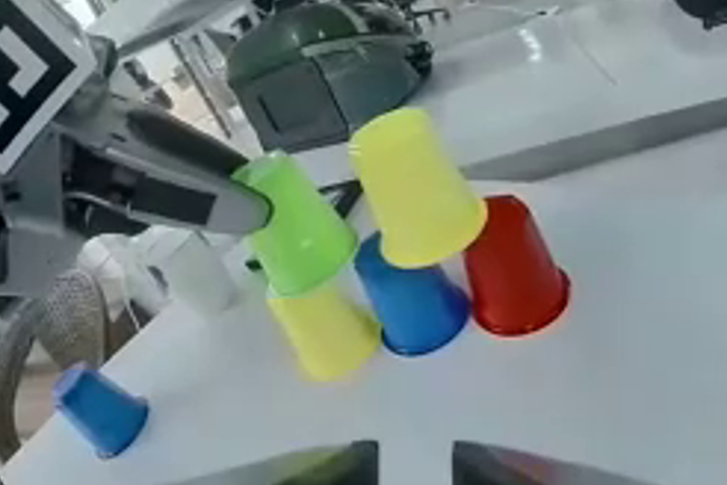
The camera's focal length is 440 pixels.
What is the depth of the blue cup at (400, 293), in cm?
30.7
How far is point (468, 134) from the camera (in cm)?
62.6
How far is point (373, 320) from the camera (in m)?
0.346
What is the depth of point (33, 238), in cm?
17.9
